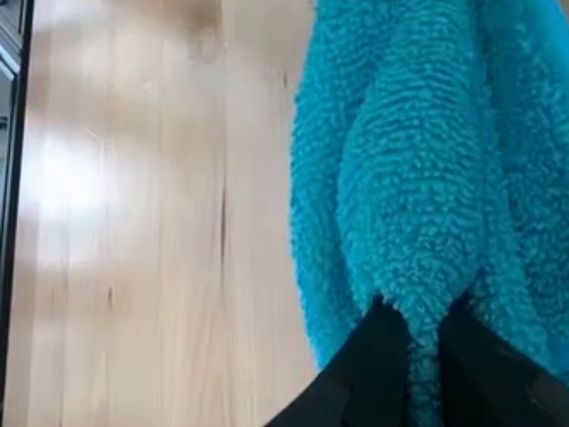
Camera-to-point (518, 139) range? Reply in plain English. It's about 11.2 centimeters away.
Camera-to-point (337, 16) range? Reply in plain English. It's about 13.1 centimeters away.
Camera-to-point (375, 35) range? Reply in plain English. It's about 12.6 centimeters away.
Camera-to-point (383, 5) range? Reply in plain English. It's about 12.7 centimeters away.
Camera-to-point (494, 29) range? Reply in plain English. It's about 12.1 centimeters away.
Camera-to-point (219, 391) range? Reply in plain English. It's about 17.9 centimeters away.
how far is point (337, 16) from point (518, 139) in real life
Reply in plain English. Roughly 5.1 centimeters.
